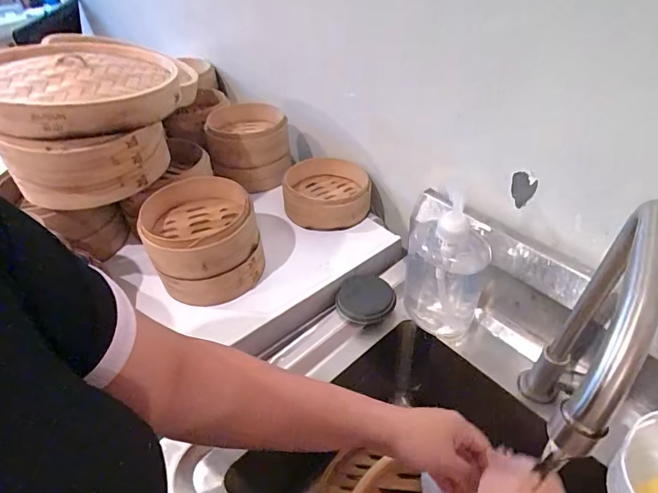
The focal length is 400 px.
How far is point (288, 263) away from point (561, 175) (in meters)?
0.371

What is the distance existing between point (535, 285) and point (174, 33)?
1076 mm

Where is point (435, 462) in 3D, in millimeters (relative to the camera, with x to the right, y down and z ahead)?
(93, 188, 353)

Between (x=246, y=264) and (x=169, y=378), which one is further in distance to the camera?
(x=246, y=264)

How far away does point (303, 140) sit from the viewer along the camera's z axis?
2.711 feet

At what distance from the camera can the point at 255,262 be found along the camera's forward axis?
54.6 centimetres

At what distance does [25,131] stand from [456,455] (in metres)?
0.545

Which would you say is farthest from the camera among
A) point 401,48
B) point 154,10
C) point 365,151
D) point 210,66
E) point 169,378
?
point 154,10

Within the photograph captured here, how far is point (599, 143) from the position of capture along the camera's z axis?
0.411 meters

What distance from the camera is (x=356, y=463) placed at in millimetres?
606

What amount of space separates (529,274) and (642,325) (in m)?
0.303

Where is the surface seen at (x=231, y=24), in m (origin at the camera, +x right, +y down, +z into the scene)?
(-0.209, -0.473, 0.862)

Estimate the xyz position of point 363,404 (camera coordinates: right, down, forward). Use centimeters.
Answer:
(3.1, 14.1, 36.0)

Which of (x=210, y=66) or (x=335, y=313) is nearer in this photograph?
(x=335, y=313)

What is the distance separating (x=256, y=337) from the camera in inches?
20.63

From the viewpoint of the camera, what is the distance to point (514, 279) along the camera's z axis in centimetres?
48.9

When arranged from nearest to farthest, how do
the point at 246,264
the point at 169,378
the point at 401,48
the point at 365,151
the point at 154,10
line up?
the point at 169,378 < the point at 401,48 < the point at 246,264 < the point at 365,151 < the point at 154,10

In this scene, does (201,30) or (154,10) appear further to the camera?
(154,10)

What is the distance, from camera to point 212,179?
1.880 feet

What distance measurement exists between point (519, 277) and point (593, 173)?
0.138 meters

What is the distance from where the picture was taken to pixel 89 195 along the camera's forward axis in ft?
1.698

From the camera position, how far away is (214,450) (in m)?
0.452

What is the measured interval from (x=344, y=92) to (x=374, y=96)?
5.7 cm
